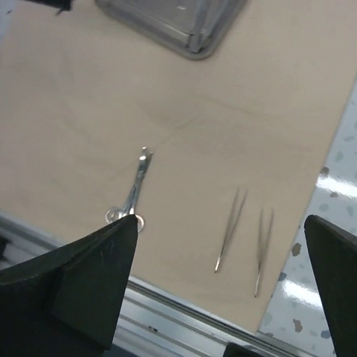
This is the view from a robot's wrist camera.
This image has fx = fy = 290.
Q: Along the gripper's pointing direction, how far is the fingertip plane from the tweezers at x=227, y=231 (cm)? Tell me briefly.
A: Approximately 14.6 centimetres.
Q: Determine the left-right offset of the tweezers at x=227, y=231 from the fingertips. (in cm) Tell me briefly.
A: Close to 0.8 centimetres to the right.
